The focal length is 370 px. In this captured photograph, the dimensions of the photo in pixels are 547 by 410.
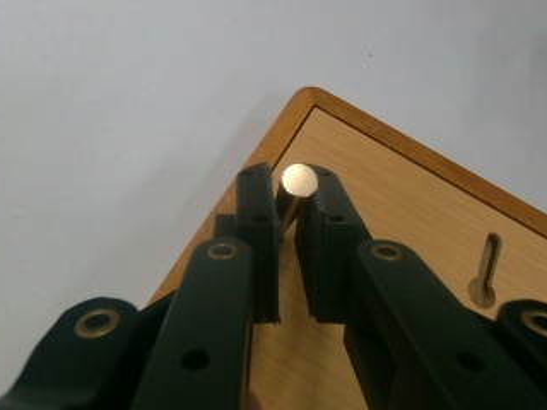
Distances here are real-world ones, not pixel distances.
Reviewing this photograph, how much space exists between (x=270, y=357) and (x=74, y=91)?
0.123 meters

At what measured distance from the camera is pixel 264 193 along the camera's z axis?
0.304 ft

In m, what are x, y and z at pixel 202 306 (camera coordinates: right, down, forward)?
(-0.012, 0.017, 0.060)

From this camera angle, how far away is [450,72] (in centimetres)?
19.8

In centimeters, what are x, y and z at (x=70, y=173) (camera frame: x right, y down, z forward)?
(-7.2, -1.1, 12.9)

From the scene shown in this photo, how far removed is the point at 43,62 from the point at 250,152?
0.294 ft

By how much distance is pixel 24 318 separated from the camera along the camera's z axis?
108 mm

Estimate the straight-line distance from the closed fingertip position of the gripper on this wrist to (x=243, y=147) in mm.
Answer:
47

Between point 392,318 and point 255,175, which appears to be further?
point 255,175

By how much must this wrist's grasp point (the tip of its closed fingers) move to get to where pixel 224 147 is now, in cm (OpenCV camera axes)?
(-2.0, -1.8, 4.0)

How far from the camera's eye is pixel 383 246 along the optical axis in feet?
0.249

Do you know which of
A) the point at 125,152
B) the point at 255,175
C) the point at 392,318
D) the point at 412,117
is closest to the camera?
the point at 392,318

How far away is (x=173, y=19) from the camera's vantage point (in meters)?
0.167

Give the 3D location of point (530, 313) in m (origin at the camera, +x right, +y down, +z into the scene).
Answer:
(0.042, 0.018, 0.062)

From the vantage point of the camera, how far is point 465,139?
0.182m

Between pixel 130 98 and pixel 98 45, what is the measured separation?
0.030 metres

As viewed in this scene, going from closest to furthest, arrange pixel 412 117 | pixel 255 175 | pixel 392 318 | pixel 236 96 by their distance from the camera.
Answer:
pixel 392 318 < pixel 255 175 < pixel 236 96 < pixel 412 117

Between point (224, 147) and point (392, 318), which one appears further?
point (224, 147)

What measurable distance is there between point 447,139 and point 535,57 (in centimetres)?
10.1

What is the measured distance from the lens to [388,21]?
202mm

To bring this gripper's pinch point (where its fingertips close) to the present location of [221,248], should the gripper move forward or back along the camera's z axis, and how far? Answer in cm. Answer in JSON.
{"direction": "back", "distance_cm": 3.2}

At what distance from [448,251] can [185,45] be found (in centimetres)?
13.6

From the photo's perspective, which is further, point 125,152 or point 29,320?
point 125,152

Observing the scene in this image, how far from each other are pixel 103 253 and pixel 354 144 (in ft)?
0.315

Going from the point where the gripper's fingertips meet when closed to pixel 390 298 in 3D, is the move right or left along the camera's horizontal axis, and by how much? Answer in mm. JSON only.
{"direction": "right", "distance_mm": 19}

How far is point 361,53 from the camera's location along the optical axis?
187 mm

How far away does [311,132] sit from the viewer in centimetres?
13.6
